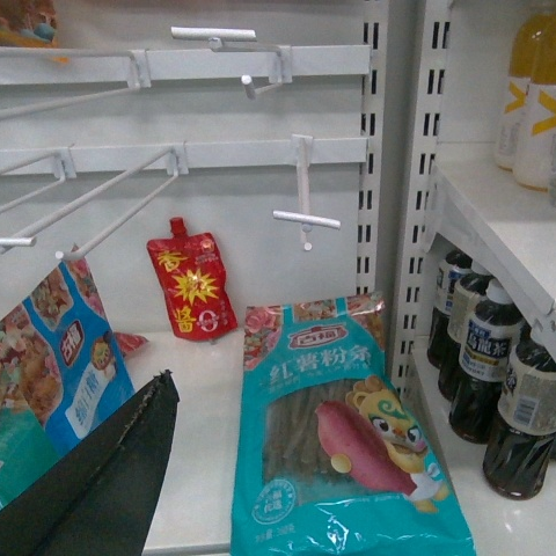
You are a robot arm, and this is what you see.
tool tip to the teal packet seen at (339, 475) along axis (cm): 19.7
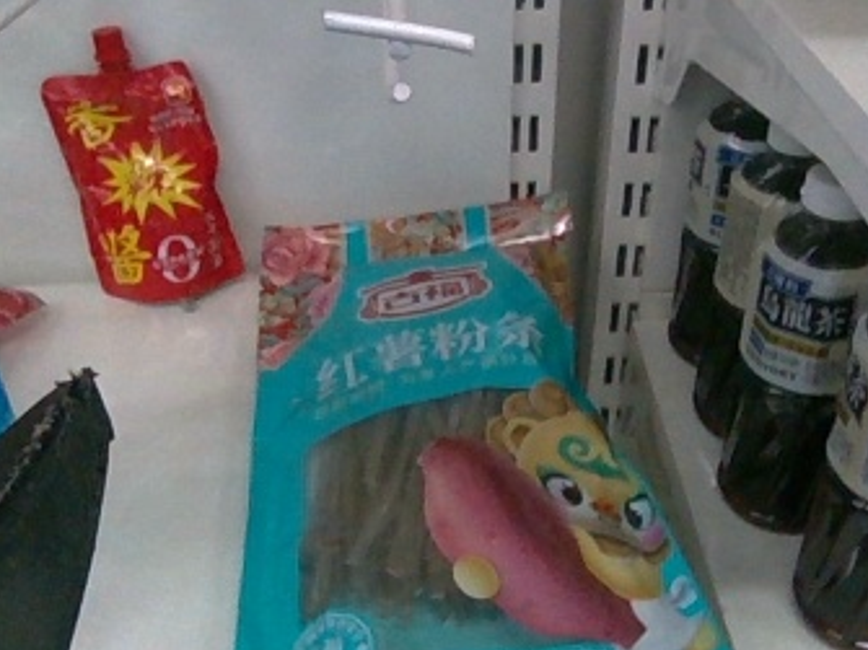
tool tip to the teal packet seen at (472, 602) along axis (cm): 19.8
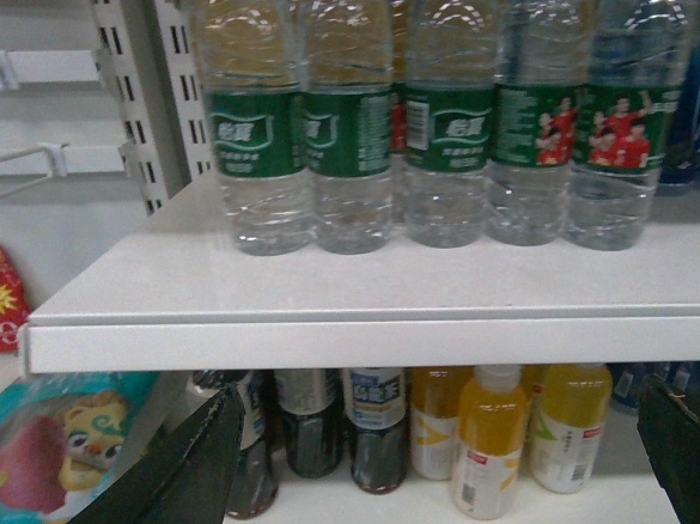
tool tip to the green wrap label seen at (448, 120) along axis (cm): 26.5
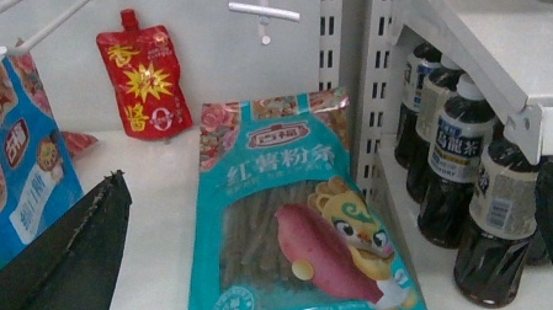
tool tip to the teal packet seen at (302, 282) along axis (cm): 19.7
